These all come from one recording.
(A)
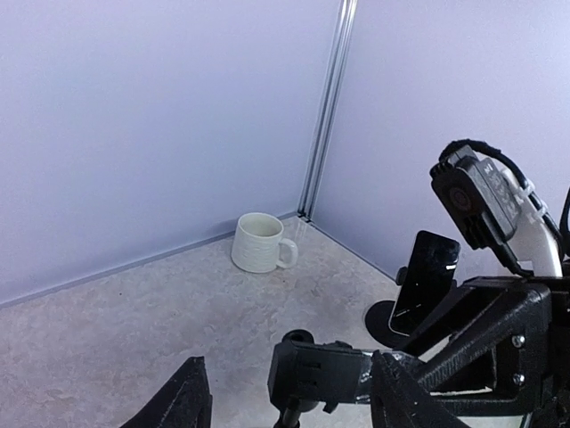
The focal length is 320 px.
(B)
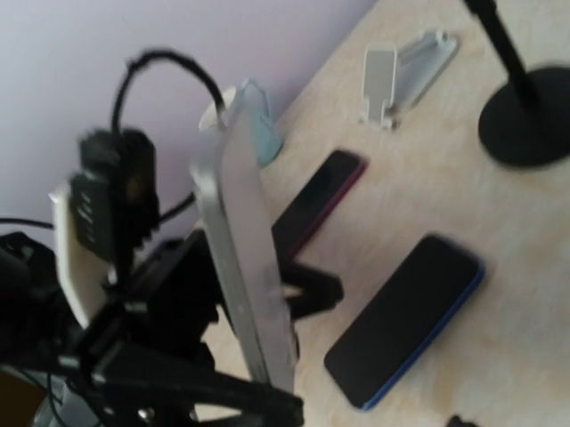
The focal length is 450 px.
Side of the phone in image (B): right.
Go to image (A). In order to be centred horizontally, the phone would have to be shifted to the left.
